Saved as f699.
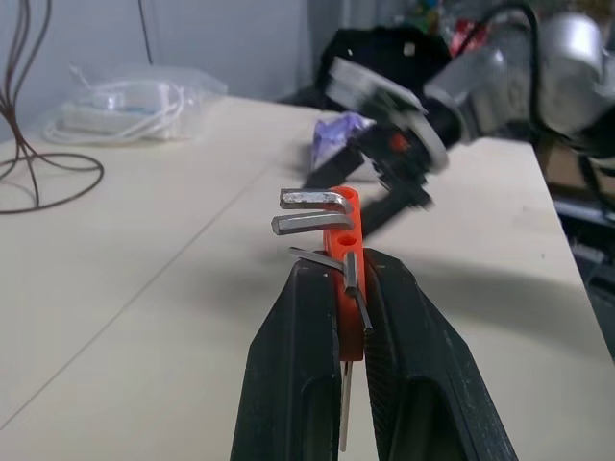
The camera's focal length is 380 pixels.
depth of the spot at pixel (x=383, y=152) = 268 mm
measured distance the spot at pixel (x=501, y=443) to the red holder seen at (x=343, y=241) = 51 mm
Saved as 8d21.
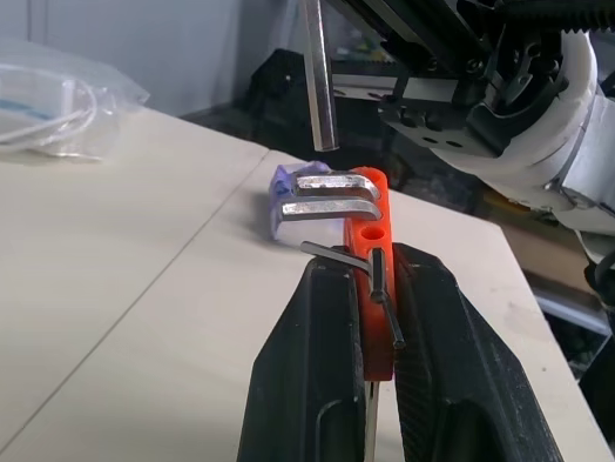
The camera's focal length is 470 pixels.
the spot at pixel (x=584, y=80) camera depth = 159 mm
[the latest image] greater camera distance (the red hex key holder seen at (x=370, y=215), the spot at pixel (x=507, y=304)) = the spot at pixel (x=507, y=304)
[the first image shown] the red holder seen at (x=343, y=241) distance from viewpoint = 93 mm
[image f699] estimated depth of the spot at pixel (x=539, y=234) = 435 mm
